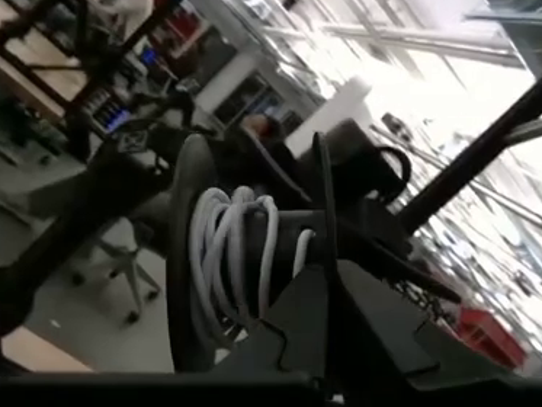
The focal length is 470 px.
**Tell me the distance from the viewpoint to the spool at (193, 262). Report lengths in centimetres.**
approximately 12.2 cm

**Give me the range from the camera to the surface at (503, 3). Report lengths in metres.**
approximately 2.607 m

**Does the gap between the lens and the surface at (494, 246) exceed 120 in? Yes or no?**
yes

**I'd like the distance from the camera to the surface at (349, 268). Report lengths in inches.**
approximately 3.8 in

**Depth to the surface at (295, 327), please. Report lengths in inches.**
approximately 2.8 in

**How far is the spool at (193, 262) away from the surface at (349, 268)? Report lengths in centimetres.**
approximately 4.4 cm

